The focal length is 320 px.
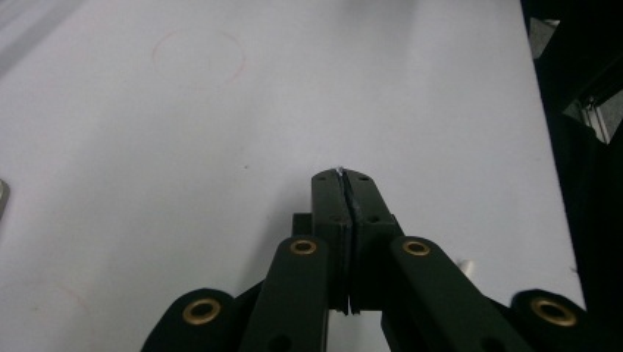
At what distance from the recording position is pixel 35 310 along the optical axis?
8.9cm

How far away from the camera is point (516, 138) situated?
0.488ft

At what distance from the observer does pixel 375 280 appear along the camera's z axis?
7.5 centimetres

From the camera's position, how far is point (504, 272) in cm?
11.5

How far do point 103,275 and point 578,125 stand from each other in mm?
344

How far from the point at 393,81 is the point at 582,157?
0.613ft

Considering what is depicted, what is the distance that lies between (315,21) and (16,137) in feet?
0.460

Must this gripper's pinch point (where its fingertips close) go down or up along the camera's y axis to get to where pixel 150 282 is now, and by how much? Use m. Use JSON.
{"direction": "down", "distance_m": 0.025}

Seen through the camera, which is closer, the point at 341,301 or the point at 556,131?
the point at 341,301

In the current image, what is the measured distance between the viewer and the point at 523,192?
0.438 ft

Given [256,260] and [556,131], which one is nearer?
[256,260]

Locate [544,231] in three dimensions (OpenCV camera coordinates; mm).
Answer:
(92, 22, 125)

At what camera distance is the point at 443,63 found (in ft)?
0.550

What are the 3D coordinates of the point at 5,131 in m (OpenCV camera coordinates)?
(-0.111, -0.016, 0.115)

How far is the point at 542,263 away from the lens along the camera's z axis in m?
0.118

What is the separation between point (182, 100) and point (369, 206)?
0.310 feet

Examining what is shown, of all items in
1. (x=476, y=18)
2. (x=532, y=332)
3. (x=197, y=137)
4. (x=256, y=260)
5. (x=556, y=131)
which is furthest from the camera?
(x=556, y=131)

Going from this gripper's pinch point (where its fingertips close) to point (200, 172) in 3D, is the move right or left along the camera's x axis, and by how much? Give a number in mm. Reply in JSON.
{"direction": "left", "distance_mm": 50}

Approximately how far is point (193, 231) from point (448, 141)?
11.2 cm

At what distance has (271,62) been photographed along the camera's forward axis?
15.1 cm

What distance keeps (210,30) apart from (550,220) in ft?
0.571

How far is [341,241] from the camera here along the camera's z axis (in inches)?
2.97

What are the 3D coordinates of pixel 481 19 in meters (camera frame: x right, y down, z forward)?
(0.103, -0.096, 0.193)

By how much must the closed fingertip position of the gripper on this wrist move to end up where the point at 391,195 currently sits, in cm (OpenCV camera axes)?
(2.1, 0.0, 1.0)

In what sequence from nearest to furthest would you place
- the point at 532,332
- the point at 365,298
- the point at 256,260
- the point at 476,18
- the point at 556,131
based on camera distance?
1. the point at 532,332
2. the point at 365,298
3. the point at 256,260
4. the point at 476,18
5. the point at 556,131

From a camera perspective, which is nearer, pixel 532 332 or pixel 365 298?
pixel 532 332

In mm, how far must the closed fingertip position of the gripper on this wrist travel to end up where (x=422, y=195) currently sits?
36
